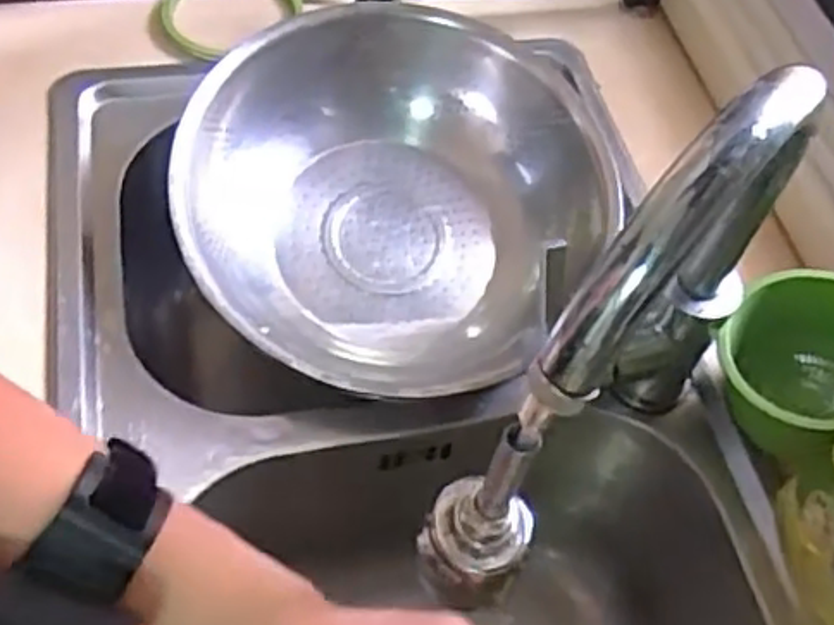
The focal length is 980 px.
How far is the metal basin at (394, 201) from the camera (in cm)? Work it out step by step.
Edge pixels: (168, 201), (623, 201)
Real size ~ 31.4 cm
Size in pixels = 623 - 168 = 455 px
Distance from the camera = focal length * real size / size in pixels = 980 * 31.4 / 455 = 67.6 cm
